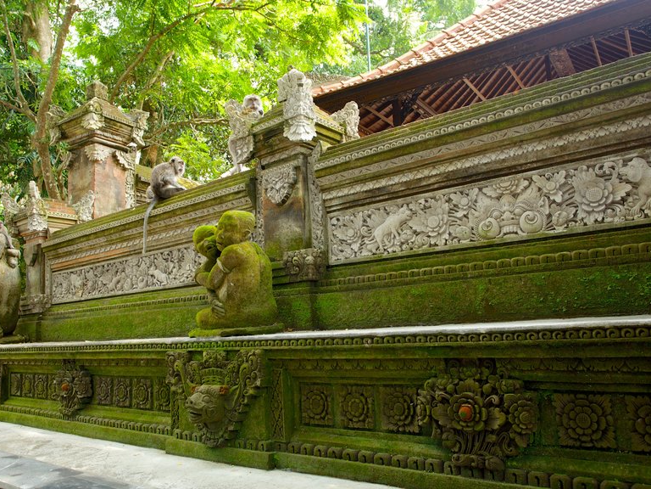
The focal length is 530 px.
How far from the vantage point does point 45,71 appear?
10.7 metres

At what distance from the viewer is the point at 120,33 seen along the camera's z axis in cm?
1062

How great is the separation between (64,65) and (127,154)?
4.66 m

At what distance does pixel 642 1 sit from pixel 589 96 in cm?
324

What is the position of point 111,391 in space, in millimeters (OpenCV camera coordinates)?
(-1994, 1369, 4839)

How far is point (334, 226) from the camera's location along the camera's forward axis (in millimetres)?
4569

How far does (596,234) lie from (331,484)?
2.20 meters

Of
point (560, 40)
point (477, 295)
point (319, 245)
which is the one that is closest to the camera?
point (477, 295)

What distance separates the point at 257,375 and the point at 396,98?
18.1 feet

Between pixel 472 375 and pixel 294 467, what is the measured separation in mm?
1351

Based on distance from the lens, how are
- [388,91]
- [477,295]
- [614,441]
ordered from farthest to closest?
[388,91] > [477,295] > [614,441]

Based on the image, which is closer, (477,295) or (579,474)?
(579,474)

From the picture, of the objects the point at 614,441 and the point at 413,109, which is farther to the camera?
the point at 413,109

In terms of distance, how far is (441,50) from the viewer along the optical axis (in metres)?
7.65

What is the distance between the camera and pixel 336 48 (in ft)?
37.5

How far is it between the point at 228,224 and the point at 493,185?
201cm

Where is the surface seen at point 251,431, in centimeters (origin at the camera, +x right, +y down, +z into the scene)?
(-50, 126, 354)

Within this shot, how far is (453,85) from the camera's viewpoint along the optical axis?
8402mm

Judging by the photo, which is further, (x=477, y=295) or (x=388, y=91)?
(x=388, y=91)

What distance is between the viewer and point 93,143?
330 inches

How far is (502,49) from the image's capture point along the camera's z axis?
6523mm

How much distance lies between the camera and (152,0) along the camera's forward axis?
31.8 feet

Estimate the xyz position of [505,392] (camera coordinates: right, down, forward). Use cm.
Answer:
(88, 72, 261)
